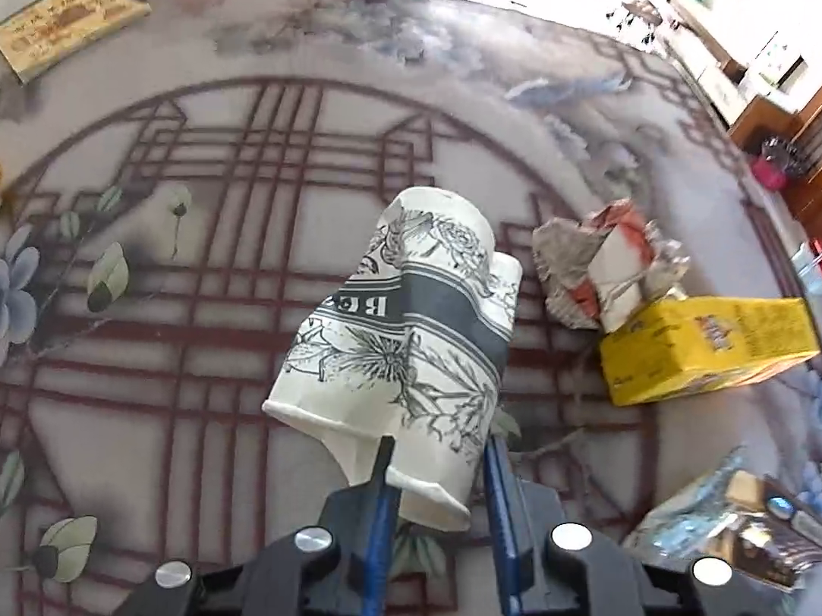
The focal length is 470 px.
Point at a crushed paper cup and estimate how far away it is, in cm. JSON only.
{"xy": [403, 353], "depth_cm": 10.9}
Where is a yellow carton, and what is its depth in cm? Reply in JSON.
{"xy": [685, 347], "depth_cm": 19.1}
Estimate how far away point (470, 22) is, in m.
0.408
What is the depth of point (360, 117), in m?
0.293
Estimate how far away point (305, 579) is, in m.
0.066
